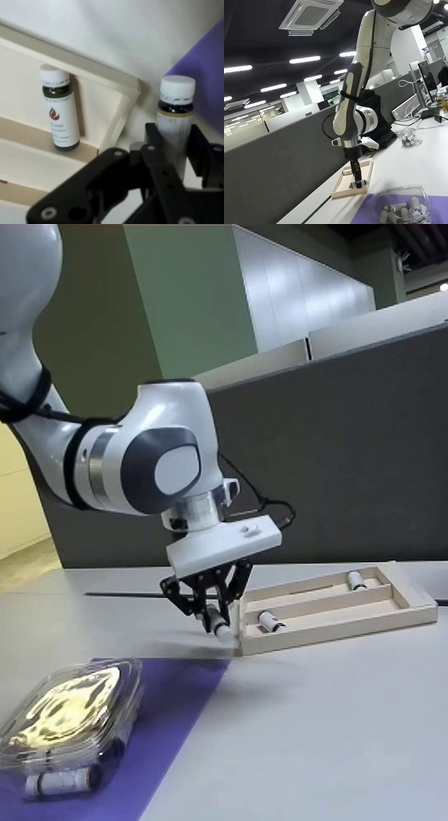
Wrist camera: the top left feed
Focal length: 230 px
closest between the similar bottle seen at (x=63, y=119) and the small bottle seen at (x=177, y=119):
the small bottle
measured depth of point (x=59, y=41):
0.187 meters
point (x=212, y=53) camera range:
0.182 meters
depth reading for point (x=119, y=33):
0.180 meters
point (x=21, y=183) distance from viewpoint:
0.273 meters
distance camera to point (x=110, y=102):
0.209 meters
point (x=132, y=203) z distance from camera:
0.293 meters
point (x=198, y=138) z distance from camera:
0.140 meters
